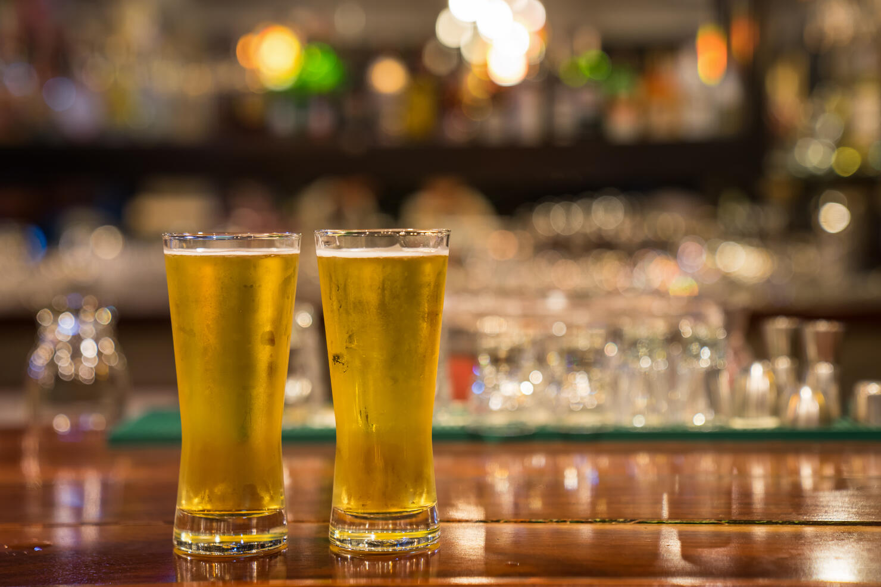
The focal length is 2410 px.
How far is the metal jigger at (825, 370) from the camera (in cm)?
166.6
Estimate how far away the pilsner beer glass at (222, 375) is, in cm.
129.8
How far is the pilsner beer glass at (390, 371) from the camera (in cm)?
129.6
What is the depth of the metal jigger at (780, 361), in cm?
170.4
